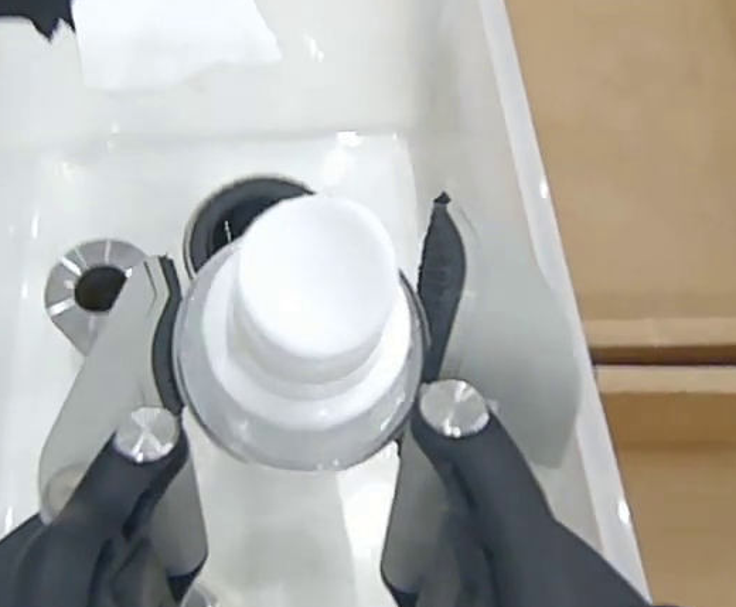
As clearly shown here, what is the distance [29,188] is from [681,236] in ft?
0.96

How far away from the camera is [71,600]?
2.66 inches

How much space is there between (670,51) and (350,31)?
7.27 inches

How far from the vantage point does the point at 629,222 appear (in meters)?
0.30

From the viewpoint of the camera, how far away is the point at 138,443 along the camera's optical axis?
8.6cm

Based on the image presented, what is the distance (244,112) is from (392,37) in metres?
0.07

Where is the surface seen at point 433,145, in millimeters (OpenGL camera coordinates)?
(26, 69, -300)

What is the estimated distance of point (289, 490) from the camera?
253 mm

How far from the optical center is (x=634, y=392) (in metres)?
0.20

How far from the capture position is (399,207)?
303 millimetres

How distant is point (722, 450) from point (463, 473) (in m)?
0.22

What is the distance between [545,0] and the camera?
1.157 feet

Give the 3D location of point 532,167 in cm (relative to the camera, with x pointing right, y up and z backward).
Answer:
(4.6, 3.9, -19.8)

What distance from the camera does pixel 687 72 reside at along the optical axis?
0.34 metres

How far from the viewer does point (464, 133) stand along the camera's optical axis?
0.25 meters

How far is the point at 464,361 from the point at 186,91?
0.22 meters

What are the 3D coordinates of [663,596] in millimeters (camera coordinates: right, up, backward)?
(102, -104, -247)
